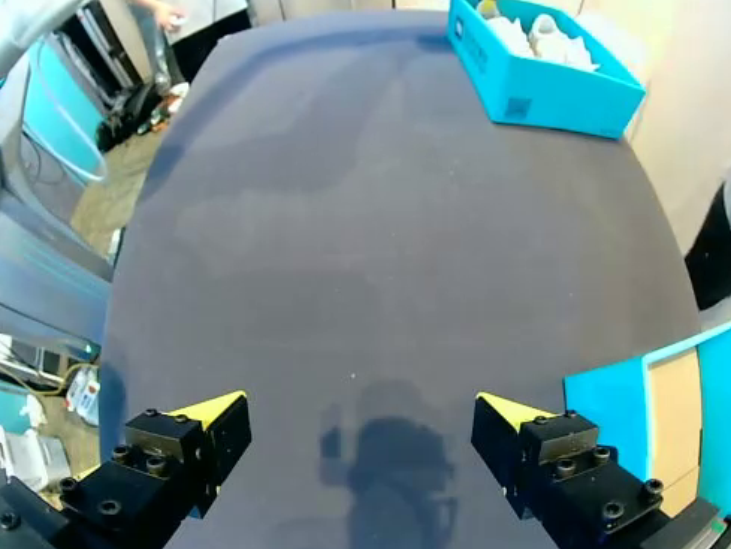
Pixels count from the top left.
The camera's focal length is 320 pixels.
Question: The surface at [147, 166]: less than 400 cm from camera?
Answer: yes

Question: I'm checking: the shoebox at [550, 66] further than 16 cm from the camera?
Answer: yes

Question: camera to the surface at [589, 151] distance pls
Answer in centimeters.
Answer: Roughly 43.0 cm.

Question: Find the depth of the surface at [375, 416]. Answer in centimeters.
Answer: Close to 30.7 cm.

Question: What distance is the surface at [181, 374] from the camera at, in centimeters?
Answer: Roughly 33.5 cm.

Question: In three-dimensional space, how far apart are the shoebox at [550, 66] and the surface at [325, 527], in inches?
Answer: Just about 26.4 in.

